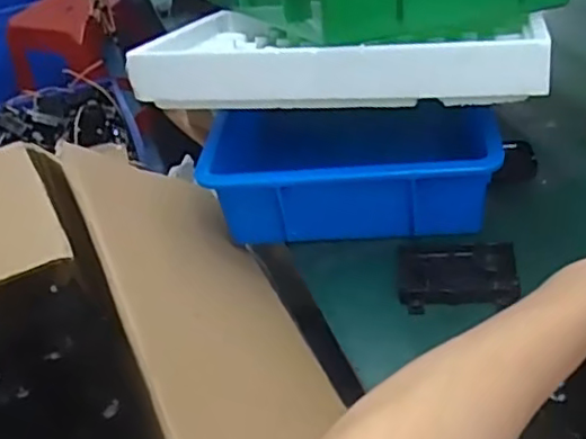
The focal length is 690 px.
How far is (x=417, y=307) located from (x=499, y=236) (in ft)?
0.370

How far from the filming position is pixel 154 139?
2.249m

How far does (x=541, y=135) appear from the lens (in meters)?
0.768

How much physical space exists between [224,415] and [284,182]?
0.789 ft

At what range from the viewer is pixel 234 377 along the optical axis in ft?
1.635

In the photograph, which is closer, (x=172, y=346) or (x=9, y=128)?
(x=172, y=346)

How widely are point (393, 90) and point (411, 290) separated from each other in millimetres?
170

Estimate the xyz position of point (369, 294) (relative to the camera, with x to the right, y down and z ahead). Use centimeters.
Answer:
(6.8, 6.7, 61.8)

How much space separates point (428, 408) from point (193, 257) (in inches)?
15.18

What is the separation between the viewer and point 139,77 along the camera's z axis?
23.94 inches

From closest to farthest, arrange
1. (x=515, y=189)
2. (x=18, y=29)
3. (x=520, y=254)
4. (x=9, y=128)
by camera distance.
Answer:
(x=520, y=254)
(x=515, y=189)
(x=9, y=128)
(x=18, y=29)

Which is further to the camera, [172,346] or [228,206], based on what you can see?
[228,206]

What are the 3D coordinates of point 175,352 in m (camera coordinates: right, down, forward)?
(-0.082, 0.094, 0.489)

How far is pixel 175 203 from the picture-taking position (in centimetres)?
73.3

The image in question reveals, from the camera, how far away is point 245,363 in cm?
52.5

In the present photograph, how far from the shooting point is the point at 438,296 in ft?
1.948

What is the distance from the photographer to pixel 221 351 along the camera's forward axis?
0.522m

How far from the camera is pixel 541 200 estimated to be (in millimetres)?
677

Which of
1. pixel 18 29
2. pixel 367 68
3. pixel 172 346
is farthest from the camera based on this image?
pixel 18 29

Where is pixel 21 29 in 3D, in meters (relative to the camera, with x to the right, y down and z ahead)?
(-0.814, -0.571, 2.112)

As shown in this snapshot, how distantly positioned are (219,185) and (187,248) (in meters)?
0.066

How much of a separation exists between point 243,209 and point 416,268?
0.558 feet

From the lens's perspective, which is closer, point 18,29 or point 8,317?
point 8,317
